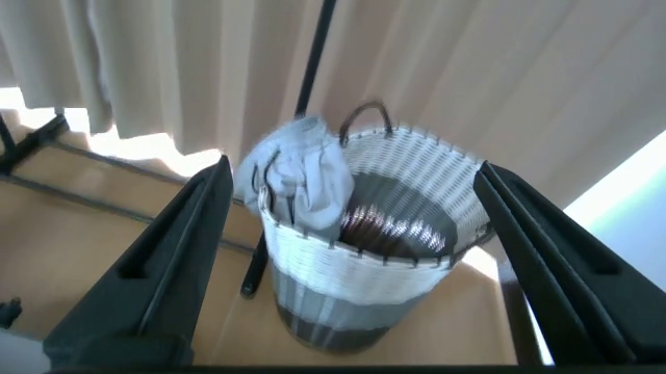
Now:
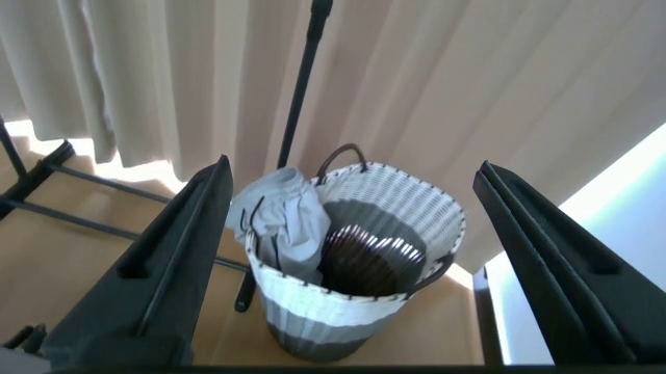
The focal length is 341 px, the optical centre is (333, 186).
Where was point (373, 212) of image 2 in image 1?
[394, 188]
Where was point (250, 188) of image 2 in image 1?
[263, 142]
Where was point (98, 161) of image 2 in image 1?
[93, 132]
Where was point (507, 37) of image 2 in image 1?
out of view
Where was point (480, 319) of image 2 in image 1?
[507, 312]
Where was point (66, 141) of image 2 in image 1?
[59, 115]
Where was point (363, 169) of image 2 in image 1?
[388, 135]
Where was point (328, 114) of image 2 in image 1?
[347, 77]
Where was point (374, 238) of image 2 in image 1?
[393, 219]
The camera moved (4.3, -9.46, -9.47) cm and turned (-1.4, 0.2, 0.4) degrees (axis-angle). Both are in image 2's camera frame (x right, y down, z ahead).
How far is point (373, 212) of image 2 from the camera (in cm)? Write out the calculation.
In image 1: (394, 188)
Lens distortion: small
With the camera's turn undone = (394, 188) rotated by (1.4, -0.2, -0.4) degrees = (393, 179)
Disparity in y = 179 - 212 = -33 px
Pixels from centre = 179 - 186 = -7 px
Depth = (focal length × move down - pixels from centre × move ahead) / disparity = (341 × (-9.46) - (-7) × (-9.47)) / (-33) = (-3225.86 - 66.29) / (-33) = -3292.15 / (-33) = 99.8 cm
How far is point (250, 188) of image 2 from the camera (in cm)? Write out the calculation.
In image 1: (263, 142)
Lens distortion: small
With the camera's turn undone = (263, 142) rotated by (1.4, -0.2, -0.4) degrees = (261, 134)
Disparity in y = 134 - 188 = -54 px
Pixels from centre = 134 - 186 = -52 px
Depth = (focal length × move down - pixels from centre × move ahead) / disparity = (341 × (-9.46) - (-52) × (-9.47)) / (-54) = (-3225.86 - 492.44) / (-54) = -3718.3 / (-54) = 68.9 cm
